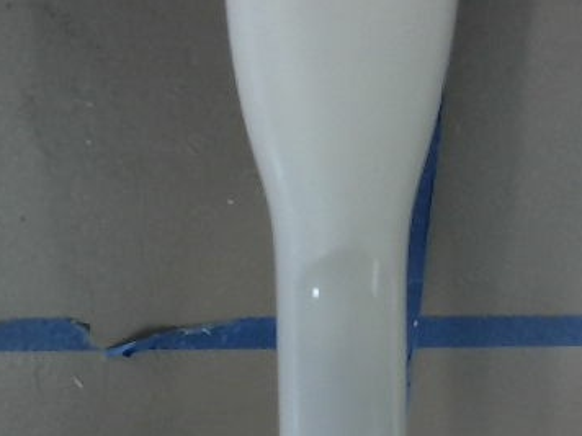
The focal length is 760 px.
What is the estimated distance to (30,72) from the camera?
0.566ft

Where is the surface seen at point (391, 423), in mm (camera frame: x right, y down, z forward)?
(17, 35, 128)

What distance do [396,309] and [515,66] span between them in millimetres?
82

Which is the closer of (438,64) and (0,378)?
(438,64)

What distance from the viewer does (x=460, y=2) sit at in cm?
17.4

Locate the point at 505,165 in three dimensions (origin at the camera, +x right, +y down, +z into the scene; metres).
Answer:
(0.054, -0.013, 0.190)

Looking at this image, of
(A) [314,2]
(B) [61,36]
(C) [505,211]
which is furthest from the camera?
(C) [505,211]

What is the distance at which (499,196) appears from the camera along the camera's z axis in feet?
0.631

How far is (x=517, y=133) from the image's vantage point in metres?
0.187

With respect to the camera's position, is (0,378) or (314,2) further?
(0,378)

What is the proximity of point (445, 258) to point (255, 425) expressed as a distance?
0.235ft

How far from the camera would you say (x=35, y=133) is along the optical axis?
7.01 inches

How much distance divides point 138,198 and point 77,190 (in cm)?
1.5

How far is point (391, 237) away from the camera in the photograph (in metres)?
0.125

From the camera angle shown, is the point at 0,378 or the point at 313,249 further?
the point at 0,378

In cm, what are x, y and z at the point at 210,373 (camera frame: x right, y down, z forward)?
(-2.2, 4.3, 20.6)

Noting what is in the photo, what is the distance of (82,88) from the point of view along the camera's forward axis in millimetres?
175

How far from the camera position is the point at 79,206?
0.608ft

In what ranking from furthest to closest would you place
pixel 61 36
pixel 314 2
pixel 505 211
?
pixel 505 211 > pixel 61 36 > pixel 314 2

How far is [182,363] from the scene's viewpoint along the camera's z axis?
0.204 meters

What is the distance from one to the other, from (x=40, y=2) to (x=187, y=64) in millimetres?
34

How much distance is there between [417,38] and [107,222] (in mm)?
100

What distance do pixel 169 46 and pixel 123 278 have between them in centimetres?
6.0
